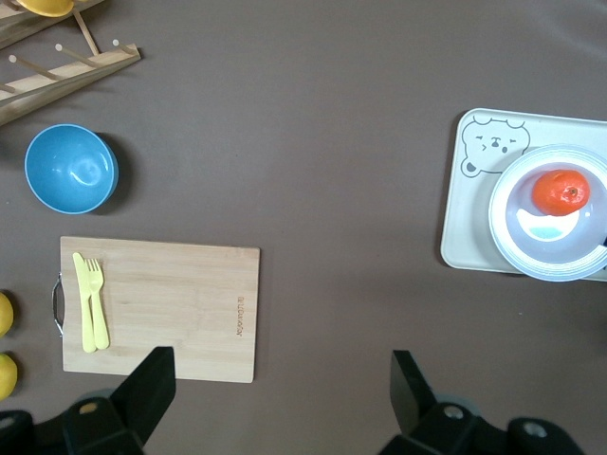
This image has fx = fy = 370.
Question: what is distance of the orange at (560,191) to the camera
A rough figure will do. Say it as you would aloud.
Answer: fifty-six centimetres

Question: Please tell me the depth of the plate at (550,256) as seen from the camera. A rough figure will do. Say it as you would aloud.
Answer: sixty-two centimetres

Question: Estimate depth: the spot at (22,297). A rough figure will do. Say it as you would aloud.
Answer: sixty-two centimetres

Question: How much distance separates the camera from the spot at (178,207)? A rough figure will do. Say it as you would aloud.
Answer: sixty-one centimetres

Question: Please verify whether the lens is less than 100 centimetres from the spot at (57,316).
Answer: yes

